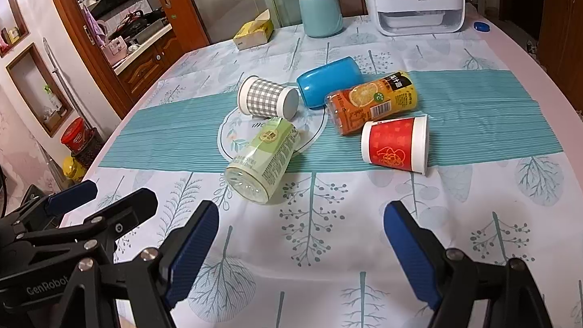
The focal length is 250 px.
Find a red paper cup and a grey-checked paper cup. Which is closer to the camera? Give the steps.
Red paper cup: pixel (395, 145), depth ≈ 25.9 cm
Grey-checked paper cup: pixel (267, 97), depth ≈ 38.6 cm
Depths: 25.9 < 38.6
Answer: red paper cup
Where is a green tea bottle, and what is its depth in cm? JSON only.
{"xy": [263, 159], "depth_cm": 28.5}
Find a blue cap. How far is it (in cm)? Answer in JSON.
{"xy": [481, 27], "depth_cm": 49.6}
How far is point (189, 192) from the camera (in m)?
0.353
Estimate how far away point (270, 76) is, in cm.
54.5
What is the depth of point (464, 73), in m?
0.394
